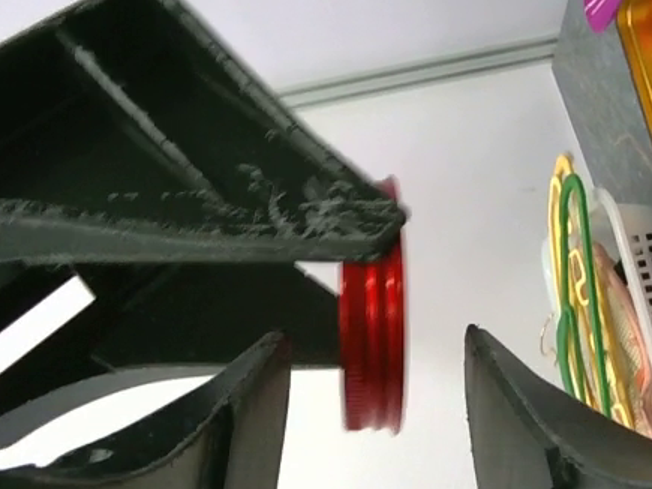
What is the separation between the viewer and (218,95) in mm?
134

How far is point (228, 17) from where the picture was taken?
760 millimetres

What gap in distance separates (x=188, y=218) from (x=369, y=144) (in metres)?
0.761

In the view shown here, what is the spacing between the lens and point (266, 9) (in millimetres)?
753

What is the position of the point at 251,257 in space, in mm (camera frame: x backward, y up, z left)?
(-118, -3, 15)

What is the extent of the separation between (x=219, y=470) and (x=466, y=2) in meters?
0.793

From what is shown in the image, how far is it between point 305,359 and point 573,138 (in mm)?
746

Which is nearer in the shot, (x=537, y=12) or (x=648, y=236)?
(x=648, y=236)

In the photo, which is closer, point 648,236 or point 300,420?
point 648,236

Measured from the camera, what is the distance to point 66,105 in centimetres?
13.5

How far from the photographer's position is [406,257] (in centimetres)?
78.5

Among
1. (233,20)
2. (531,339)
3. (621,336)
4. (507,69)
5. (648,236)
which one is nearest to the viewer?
(648,236)

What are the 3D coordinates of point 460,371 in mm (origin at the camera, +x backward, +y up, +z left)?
(-714, -158, -168)

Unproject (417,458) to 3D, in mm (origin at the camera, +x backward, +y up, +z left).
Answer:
(-686, -255, -109)

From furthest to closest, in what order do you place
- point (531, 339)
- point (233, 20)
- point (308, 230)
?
point (233, 20) → point (531, 339) → point (308, 230)

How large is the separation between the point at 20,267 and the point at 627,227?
43.2 cm

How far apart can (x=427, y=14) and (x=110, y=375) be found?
72.2cm

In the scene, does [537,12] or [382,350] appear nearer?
[382,350]

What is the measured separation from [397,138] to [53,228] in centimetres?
77.1

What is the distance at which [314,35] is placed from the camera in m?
0.800

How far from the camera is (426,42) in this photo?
830 mm

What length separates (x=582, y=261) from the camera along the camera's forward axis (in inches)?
20.01

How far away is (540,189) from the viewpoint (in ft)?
2.578
